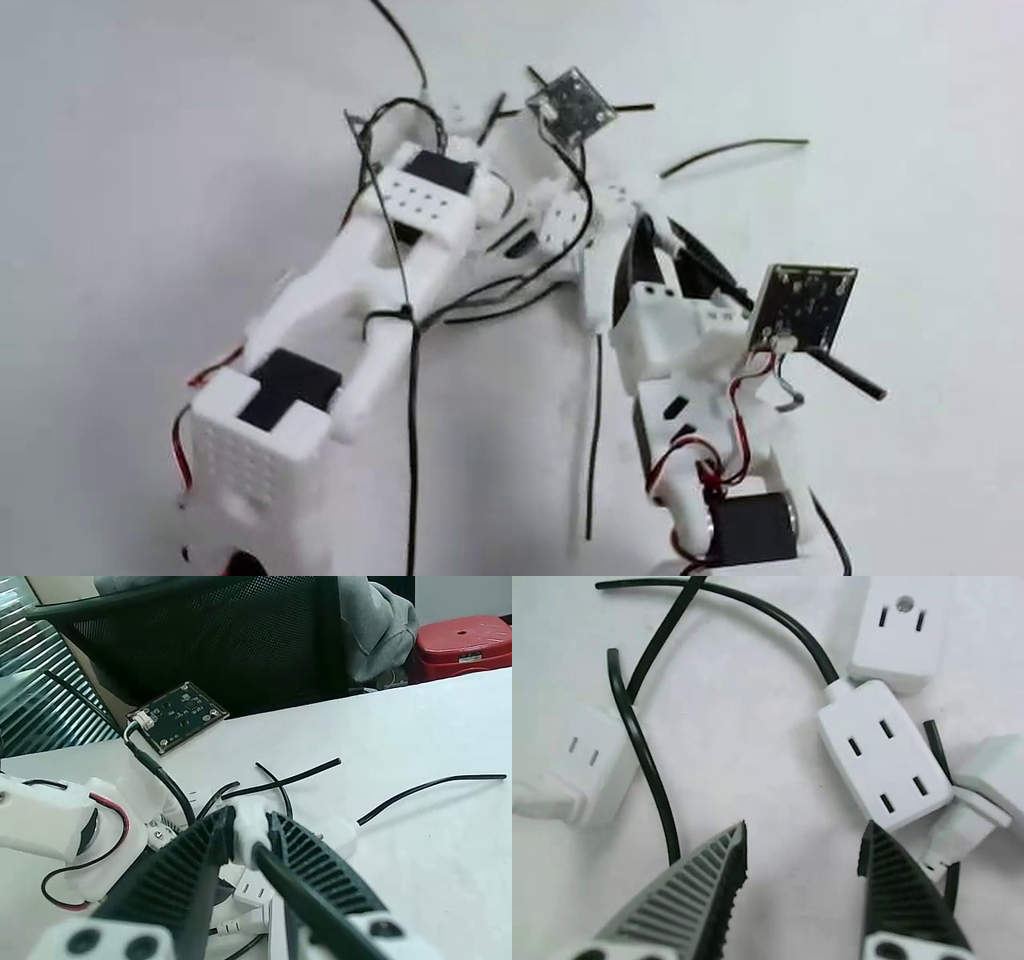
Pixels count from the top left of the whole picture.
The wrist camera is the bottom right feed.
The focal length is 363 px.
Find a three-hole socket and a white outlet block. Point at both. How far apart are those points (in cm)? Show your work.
Three-hole socket: at (901, 628), depth ≈ 13.4 cm
White outlet block: at (883, 764), depth ≈ 13.4 cm
Gap across the image ≈ 5.0 cm
Depth gap = 13.4 − 13.4 = 0.0 cm
Distance = √(gap across the image² + depth gap²) = √(5.0² + 0.0²) = 5.0 cm
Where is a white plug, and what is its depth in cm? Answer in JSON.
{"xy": [976, 808], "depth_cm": 12.1}
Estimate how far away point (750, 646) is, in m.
0.17
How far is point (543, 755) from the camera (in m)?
0.21
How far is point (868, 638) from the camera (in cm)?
13.7
